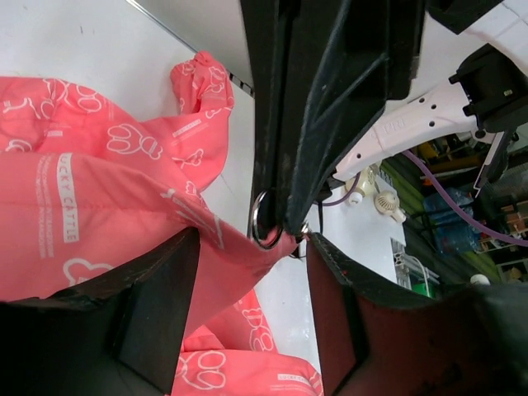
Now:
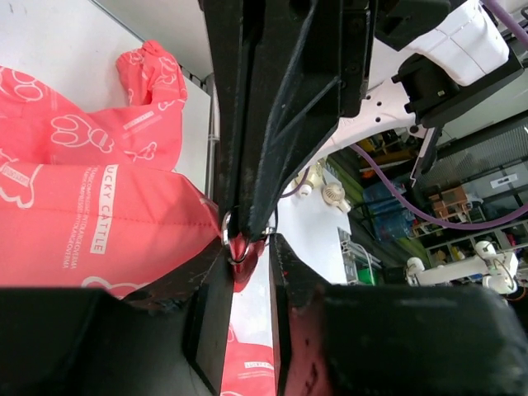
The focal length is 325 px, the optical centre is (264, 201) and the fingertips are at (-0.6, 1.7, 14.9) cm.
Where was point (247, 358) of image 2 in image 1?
[280, 370]
